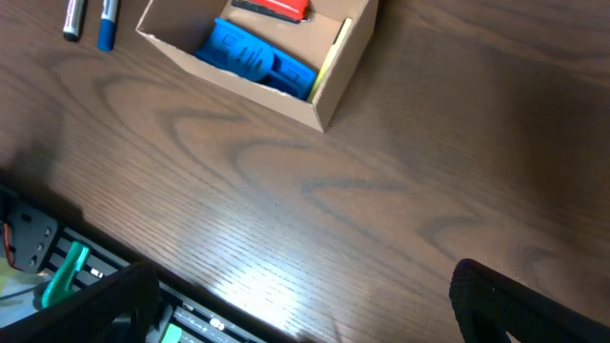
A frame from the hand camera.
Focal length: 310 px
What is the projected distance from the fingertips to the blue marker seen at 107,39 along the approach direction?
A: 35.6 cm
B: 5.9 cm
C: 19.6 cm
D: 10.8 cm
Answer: A
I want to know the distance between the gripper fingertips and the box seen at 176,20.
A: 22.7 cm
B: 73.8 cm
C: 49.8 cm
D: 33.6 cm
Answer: D
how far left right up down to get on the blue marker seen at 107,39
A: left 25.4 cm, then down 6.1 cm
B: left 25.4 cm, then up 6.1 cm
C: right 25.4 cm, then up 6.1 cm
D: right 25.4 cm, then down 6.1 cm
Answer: B
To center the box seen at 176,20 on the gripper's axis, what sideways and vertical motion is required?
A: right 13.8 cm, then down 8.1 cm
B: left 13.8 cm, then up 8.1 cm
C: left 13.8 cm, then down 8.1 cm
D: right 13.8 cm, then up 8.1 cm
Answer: B
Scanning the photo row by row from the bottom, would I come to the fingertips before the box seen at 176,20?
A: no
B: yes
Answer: B
